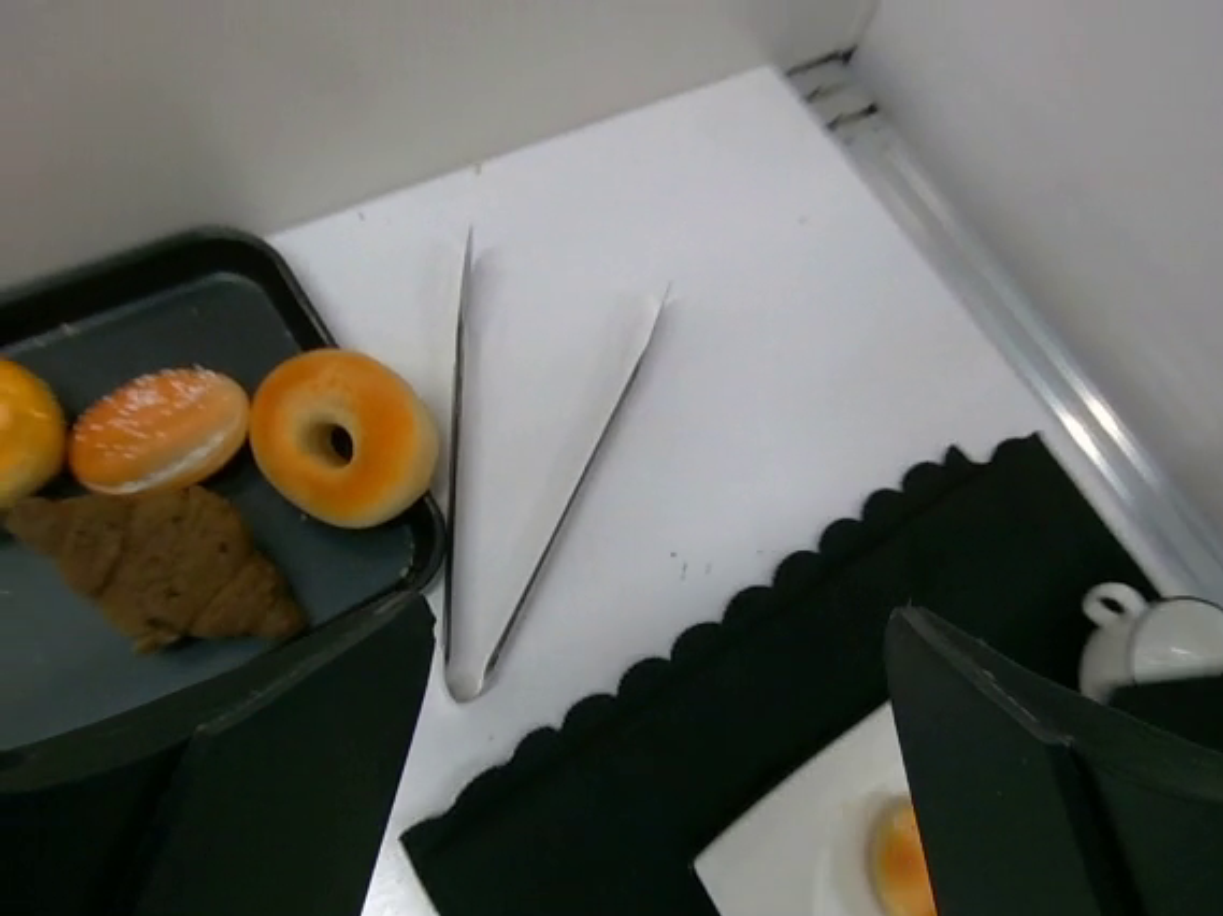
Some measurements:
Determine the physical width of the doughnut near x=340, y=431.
3.7 inches or so.
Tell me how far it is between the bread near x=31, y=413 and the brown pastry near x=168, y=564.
My estimate is 4.3 inches.
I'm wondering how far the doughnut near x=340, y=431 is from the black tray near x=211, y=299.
Around 4.9 inches, point to point.
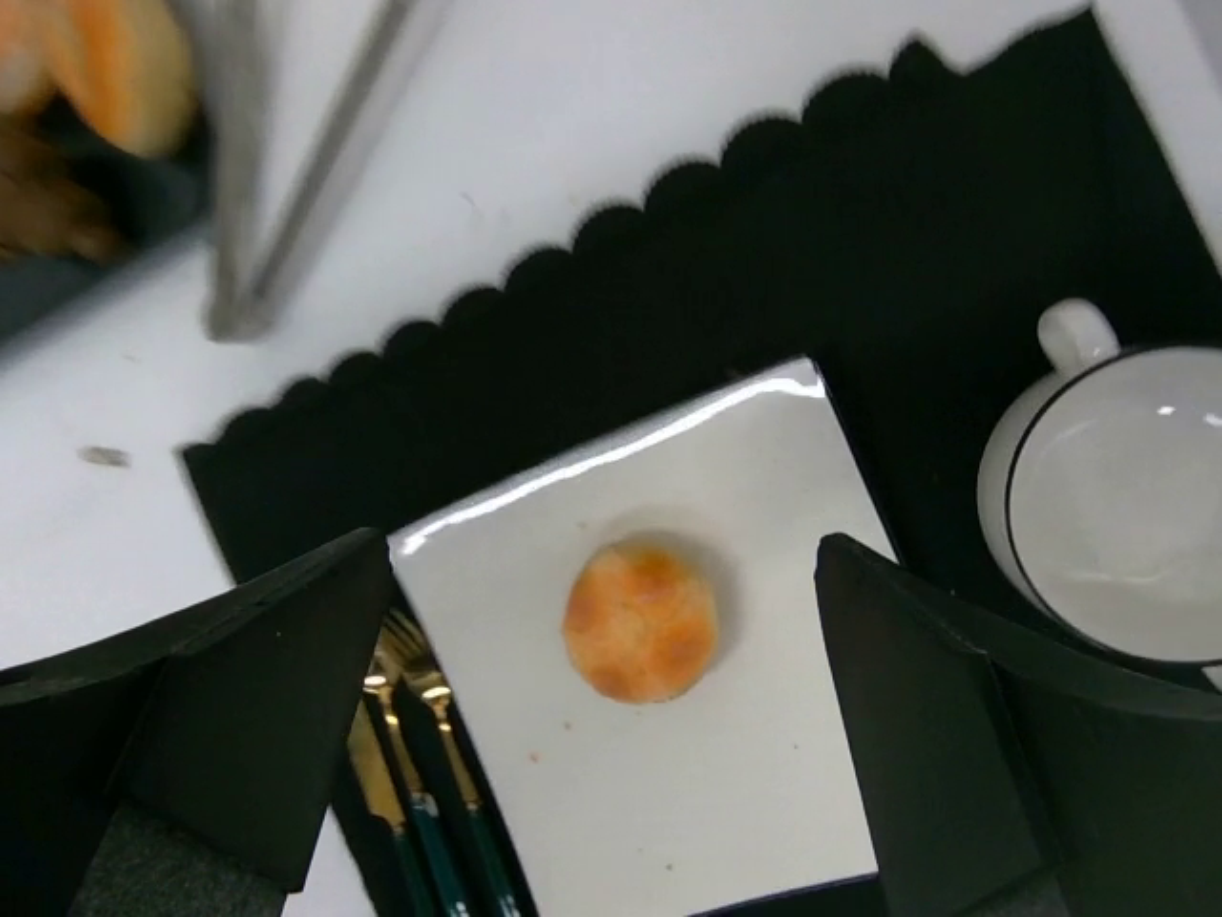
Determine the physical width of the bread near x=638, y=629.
2.5 inches or so.
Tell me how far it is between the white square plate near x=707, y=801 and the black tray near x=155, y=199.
My estimate is 16.4 inches.
